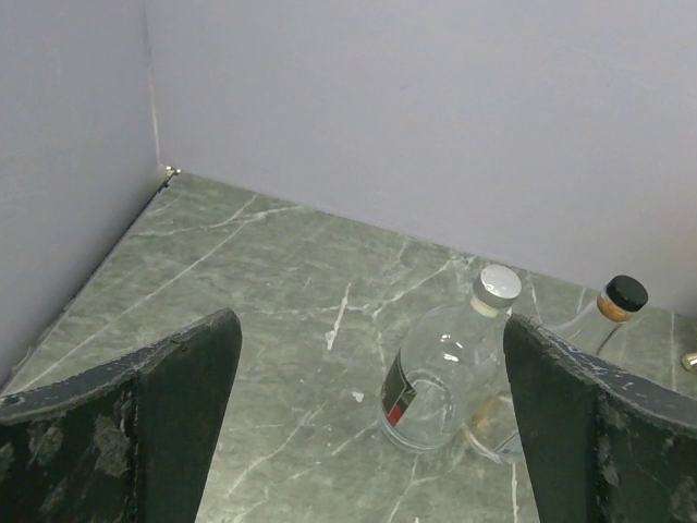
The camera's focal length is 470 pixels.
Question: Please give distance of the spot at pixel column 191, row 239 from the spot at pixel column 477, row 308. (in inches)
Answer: 16.0

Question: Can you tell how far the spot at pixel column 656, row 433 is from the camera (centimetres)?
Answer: 6.1

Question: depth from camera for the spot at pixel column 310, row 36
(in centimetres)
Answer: 54.0

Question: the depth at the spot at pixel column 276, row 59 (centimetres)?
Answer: 56.9

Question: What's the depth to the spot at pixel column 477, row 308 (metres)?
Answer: 0.351

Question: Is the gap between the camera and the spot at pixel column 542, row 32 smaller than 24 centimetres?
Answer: nope

